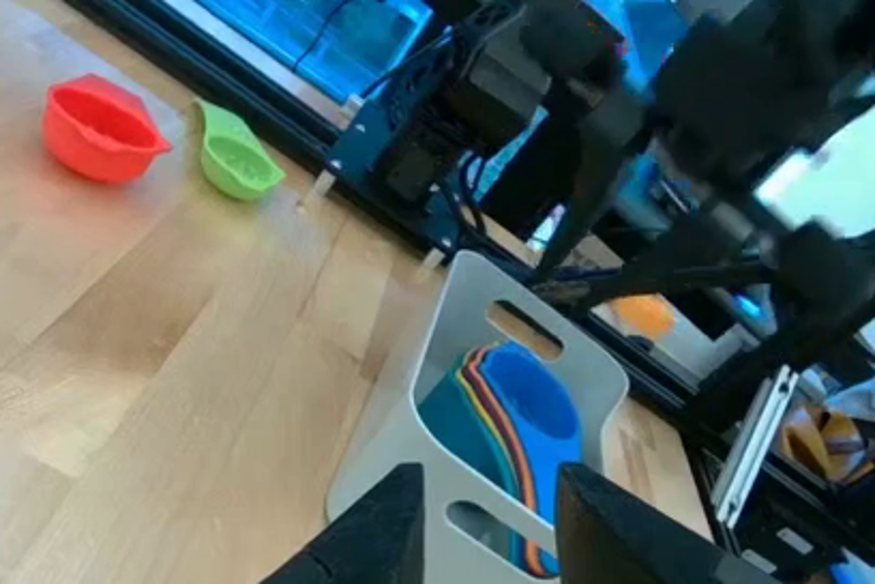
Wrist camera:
Measured sideways from the fingers, the position of the basket at pixel (x=395, y=447) is 2.2 centimetres to the left.
Along the tool axis, the basket at pixel (x=395, y=447) sits beyond the tool tip by 16.3 centimetres.
